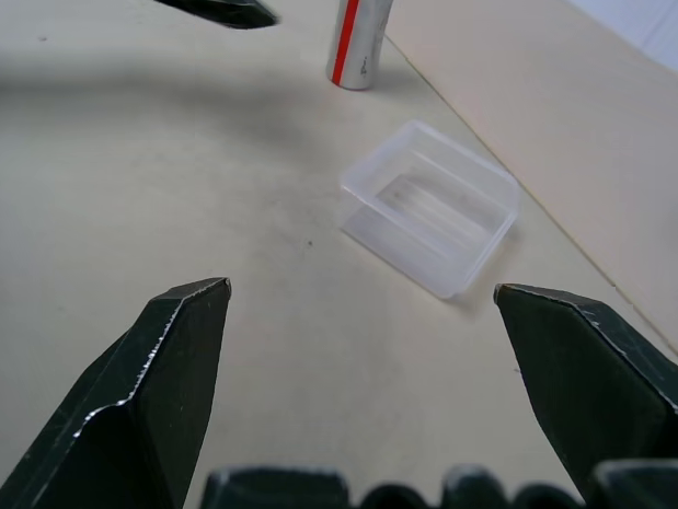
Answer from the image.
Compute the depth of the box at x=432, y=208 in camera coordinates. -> 33.2 centimetres
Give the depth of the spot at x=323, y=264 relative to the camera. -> 28.3 centimetres
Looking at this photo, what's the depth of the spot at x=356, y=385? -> 23.7 centimetres
